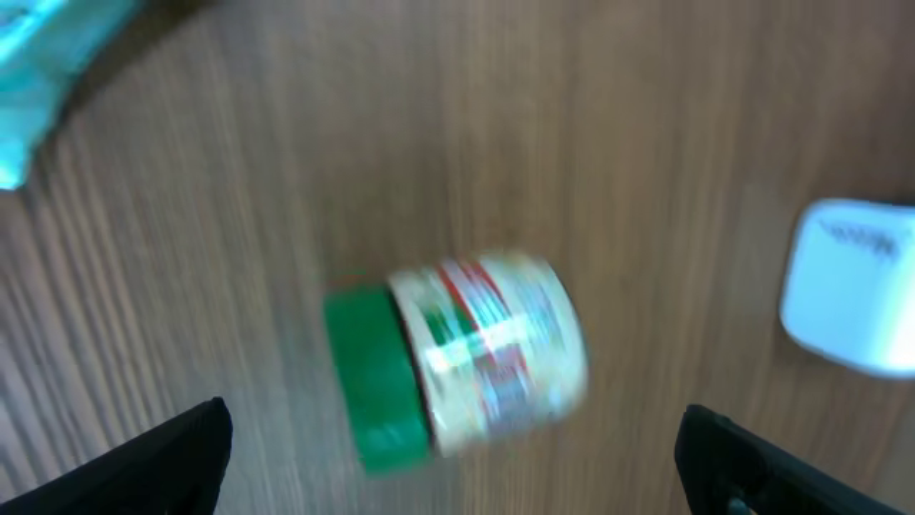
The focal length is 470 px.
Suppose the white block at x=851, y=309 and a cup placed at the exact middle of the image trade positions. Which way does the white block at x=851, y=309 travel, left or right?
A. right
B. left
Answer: B.
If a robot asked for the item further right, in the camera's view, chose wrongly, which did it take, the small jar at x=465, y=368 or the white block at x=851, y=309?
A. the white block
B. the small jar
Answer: B.
